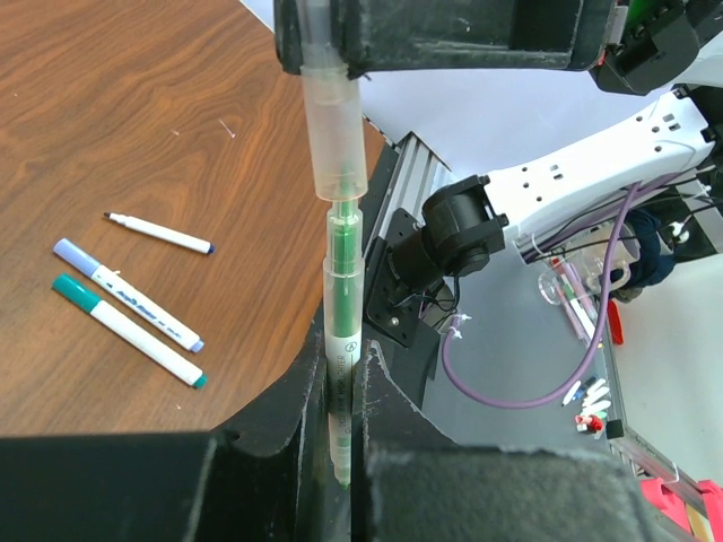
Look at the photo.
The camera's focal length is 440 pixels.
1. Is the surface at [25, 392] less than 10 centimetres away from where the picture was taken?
no
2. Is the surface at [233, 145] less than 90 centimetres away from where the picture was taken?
yes
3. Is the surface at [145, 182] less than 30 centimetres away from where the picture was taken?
no
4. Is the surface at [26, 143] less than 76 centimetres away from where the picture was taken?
yes
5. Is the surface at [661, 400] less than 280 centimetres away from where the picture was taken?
yes
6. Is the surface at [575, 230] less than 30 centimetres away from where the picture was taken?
no
